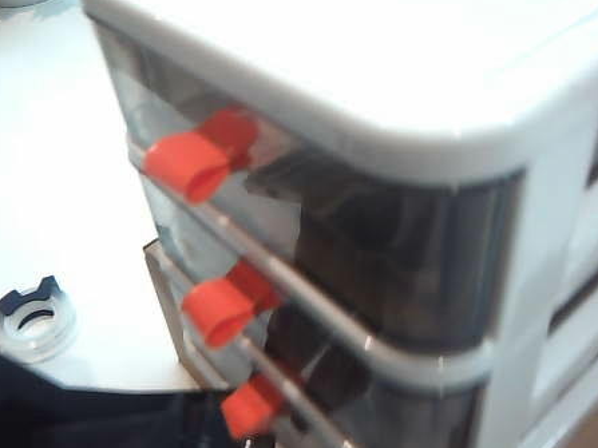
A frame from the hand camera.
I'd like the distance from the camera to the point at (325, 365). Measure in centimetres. I'd estimate 15.8 centimetres.
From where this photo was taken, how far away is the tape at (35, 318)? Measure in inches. Somewhere near 15.4 inches.
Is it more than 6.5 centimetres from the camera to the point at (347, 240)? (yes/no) Yes.
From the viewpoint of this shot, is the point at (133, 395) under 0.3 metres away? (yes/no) Yes.
